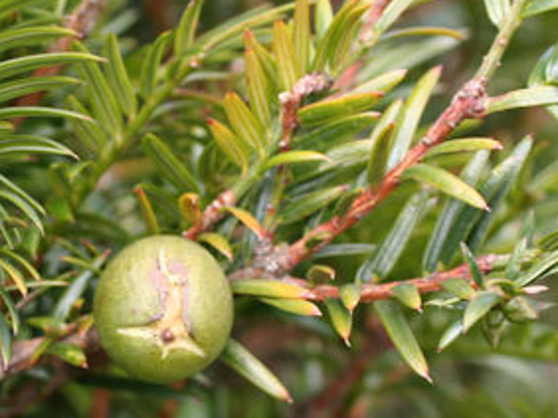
(1) What's the grasp width for the unripe seed? (in centimeters) No need to be exact. Digits only.
Solution: 2
(2) Camera-to-unripe seed range? (in centimeters) No need to be exact. Digits only.
Solution: 19
(3) Work out how far the conifer branch at (460, 102) is from the camera's viewpoint. (in centimeters) No need to be exact. Digits only.
Solution: 19
